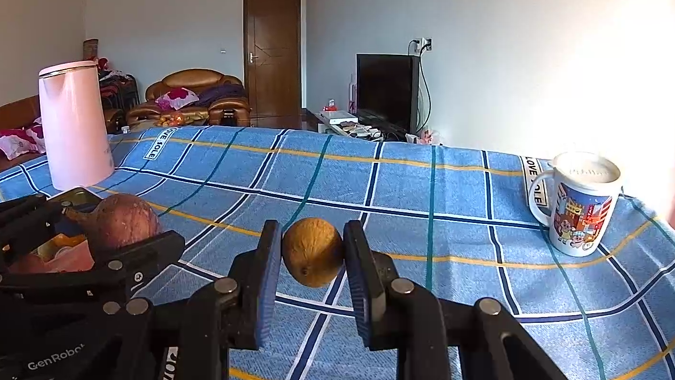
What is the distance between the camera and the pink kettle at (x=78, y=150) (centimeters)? 39.0 cm
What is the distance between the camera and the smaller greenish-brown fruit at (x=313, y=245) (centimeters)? 11.0 cm
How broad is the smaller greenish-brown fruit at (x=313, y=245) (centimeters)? 2.7 cm
